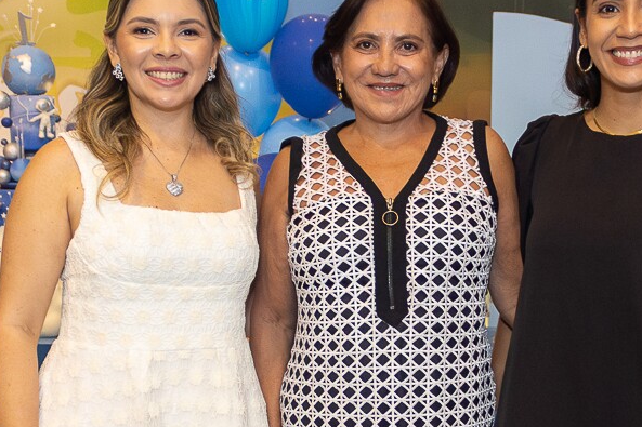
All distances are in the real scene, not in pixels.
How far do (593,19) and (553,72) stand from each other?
1.85 meters

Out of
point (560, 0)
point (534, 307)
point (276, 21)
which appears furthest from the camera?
point (560, 0)

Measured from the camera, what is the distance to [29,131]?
3716mm

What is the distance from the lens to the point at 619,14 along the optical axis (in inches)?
65.0

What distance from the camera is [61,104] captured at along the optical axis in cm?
693

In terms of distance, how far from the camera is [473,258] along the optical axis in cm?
183

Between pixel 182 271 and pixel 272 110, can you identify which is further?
pixel 272 110

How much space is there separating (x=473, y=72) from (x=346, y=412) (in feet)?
16.0

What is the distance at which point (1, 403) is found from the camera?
170 centimetres

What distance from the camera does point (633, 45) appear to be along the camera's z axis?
163 cm

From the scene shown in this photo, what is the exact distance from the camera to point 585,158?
1694 mm

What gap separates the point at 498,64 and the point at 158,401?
2.09 m

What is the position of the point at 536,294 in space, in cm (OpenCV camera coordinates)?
(36, 14, 166)

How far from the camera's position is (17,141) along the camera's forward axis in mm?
3750

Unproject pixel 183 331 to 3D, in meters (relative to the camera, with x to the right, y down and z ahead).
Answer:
(-0.24, 0.21, 1.77)

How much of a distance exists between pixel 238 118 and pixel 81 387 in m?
0.61

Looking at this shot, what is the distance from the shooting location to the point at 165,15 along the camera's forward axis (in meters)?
1.79

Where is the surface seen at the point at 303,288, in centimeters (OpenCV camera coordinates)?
(-3, 14, 186)

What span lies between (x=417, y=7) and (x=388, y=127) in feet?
0.75

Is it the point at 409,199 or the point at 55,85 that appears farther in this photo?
the point at 55,85

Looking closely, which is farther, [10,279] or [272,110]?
[272,110]

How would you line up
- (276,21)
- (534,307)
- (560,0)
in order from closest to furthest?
(534,307) < (276,21) < (560,0)

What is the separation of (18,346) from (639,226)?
1.04 meters
